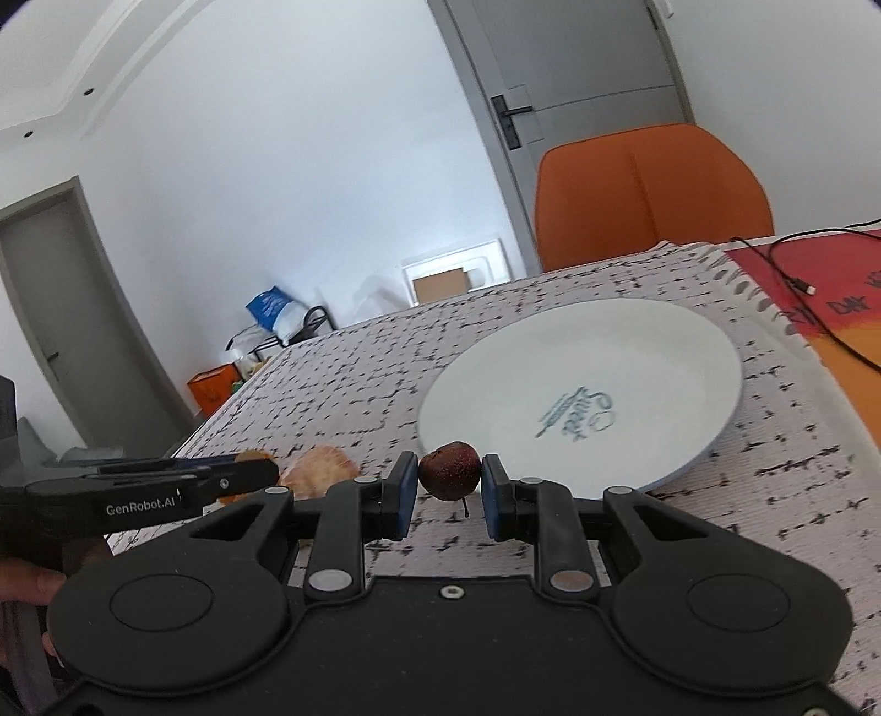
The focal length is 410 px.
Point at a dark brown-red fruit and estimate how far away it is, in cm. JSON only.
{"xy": [447, 471], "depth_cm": 13.3}
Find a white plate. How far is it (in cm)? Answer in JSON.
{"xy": [592, 396], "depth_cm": 26.9}
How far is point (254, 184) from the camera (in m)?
1.746
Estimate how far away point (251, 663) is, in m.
0.036
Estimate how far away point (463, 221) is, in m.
1.680
